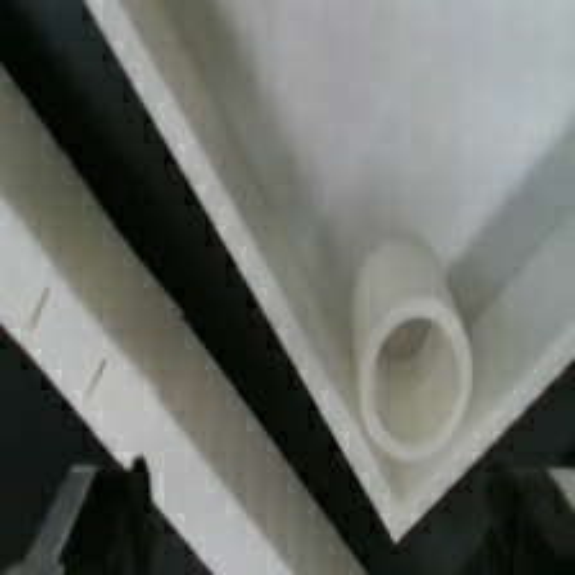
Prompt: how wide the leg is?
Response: ~34 millimeters.

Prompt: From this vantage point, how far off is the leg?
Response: ~148 millimeters.

